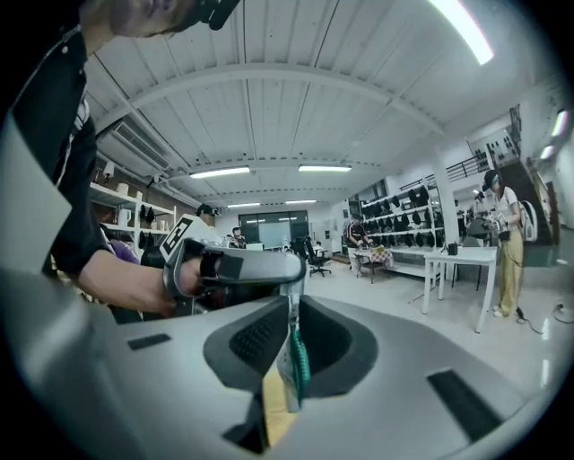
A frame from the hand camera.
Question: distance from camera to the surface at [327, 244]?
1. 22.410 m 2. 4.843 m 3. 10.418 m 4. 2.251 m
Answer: 2

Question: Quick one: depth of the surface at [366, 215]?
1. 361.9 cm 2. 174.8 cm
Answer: 1

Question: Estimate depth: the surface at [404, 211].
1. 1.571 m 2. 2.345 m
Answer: 2

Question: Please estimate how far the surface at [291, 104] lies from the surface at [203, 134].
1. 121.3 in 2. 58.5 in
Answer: 2

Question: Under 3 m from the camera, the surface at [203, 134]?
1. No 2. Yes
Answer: 2

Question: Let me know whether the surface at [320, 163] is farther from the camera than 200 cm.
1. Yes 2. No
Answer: 1

